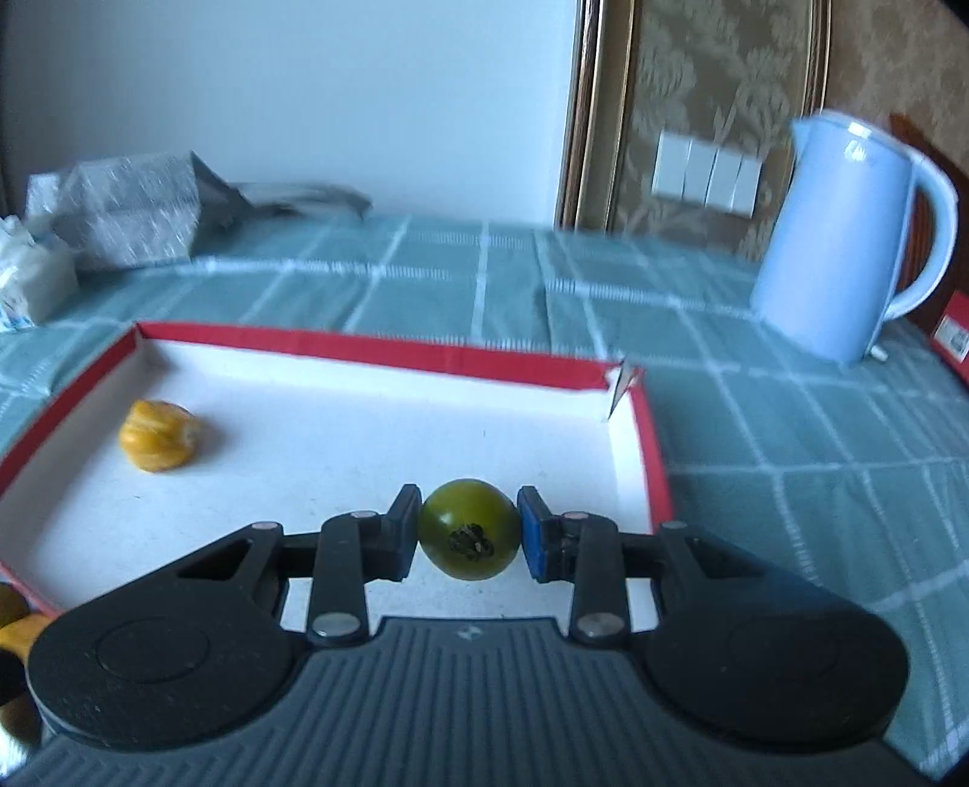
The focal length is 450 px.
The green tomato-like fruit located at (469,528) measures 30 millimeters across.
